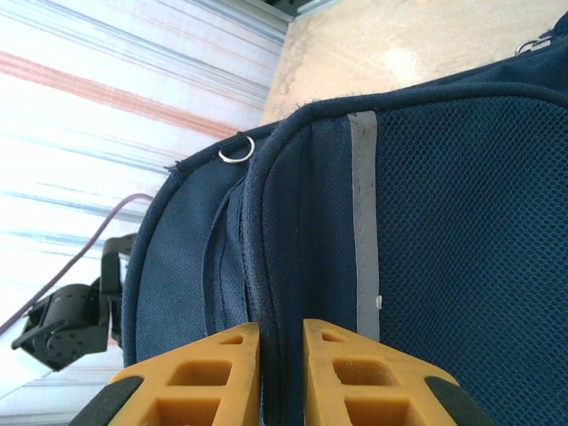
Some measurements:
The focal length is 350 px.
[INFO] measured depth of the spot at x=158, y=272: 12.4 cm
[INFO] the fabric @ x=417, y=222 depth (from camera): 11.6 cm
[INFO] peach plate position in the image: not visible
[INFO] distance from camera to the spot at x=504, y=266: 12.4 cm
